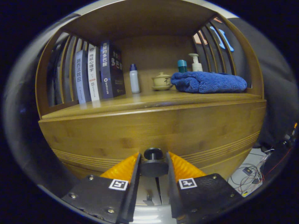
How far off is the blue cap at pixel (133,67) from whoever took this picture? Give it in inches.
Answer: approx. 14.6 inches
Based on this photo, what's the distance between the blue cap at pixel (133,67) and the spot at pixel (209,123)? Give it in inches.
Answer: approx. 14.4 inches
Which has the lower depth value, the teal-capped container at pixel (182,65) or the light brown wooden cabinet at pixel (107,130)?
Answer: the light brown wooden cabinet
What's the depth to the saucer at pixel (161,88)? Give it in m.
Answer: approx. 0.366 meters
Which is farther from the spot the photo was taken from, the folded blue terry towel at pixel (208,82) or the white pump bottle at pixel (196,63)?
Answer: the white pump bottle
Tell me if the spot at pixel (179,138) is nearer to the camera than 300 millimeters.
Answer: yes
